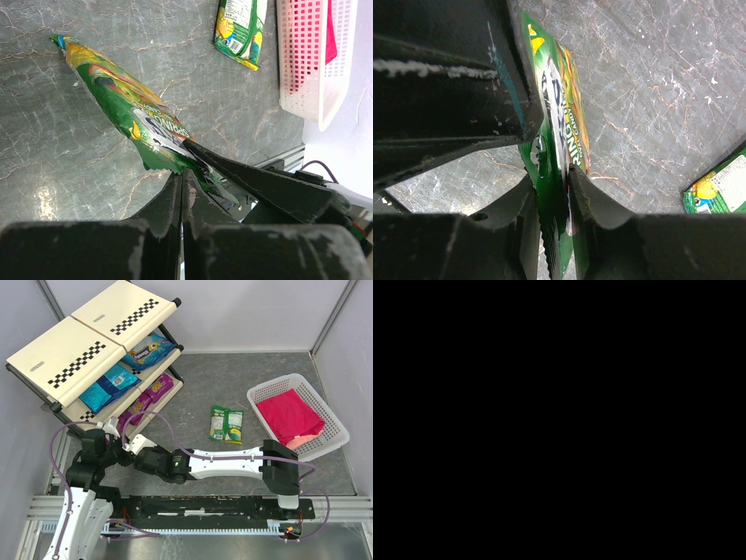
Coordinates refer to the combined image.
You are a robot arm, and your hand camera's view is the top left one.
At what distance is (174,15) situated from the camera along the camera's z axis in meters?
0.312

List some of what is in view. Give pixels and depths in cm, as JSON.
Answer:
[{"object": "grey marbled table", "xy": [4, 117], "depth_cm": 19.7}]

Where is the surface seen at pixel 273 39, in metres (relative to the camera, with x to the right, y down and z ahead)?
(0.183, -0.211, 0.530)

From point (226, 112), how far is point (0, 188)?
33.8 cm

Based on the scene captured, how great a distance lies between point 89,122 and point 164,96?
0.107 metres

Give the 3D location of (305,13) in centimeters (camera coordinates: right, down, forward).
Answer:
(22.0, -23.4, 46.5)

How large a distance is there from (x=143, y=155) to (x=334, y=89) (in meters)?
0.699

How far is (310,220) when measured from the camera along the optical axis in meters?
0.116

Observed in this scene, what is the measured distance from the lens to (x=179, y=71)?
13.25 inches

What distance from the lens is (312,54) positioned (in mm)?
485

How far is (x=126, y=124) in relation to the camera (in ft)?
0.445

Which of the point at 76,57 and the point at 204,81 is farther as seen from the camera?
the point at 204,81

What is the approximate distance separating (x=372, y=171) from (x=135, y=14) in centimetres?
77.9

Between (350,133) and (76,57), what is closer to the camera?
(76,57)

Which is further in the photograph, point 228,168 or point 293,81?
point 293,81

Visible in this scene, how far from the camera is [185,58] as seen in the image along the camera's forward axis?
34.0 cm

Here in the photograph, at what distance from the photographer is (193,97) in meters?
0.366

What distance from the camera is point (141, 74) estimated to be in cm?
29.0
